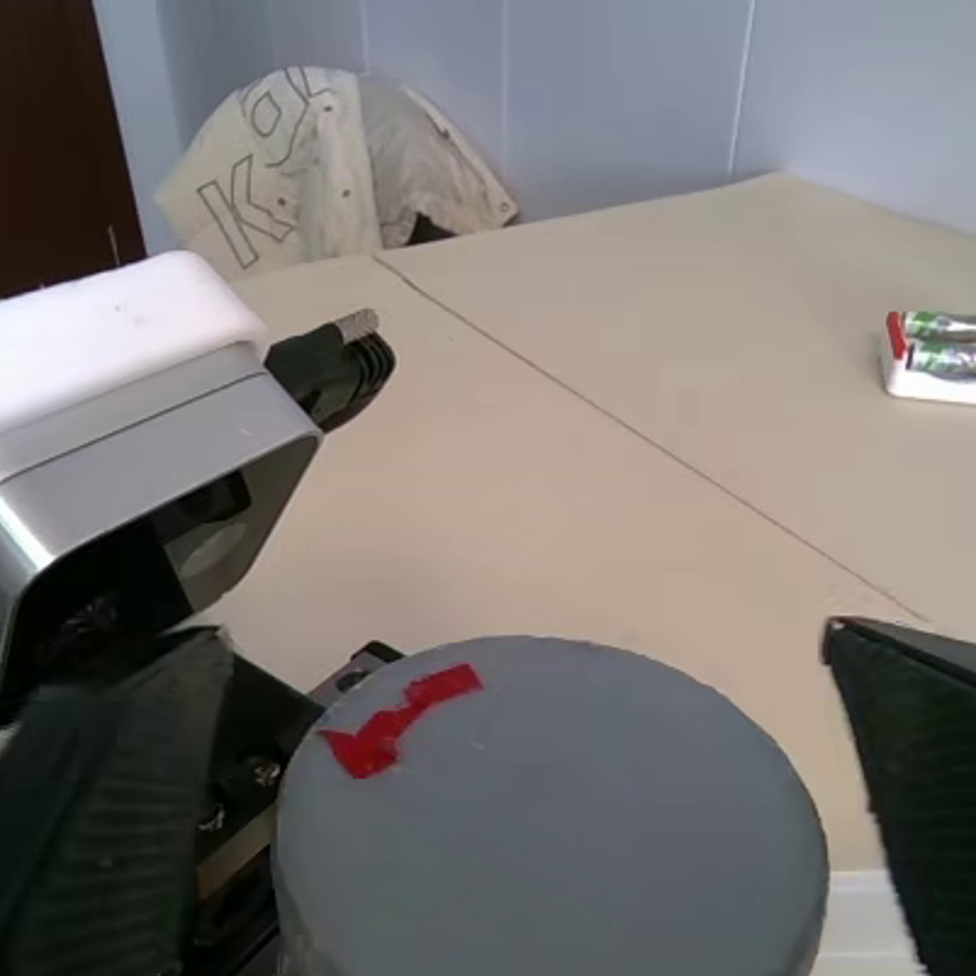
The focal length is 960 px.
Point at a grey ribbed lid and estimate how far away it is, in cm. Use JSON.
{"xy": [556, 918], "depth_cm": 7.3}
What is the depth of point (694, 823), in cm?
8.0
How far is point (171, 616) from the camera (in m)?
0.131
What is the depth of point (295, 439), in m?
0.110
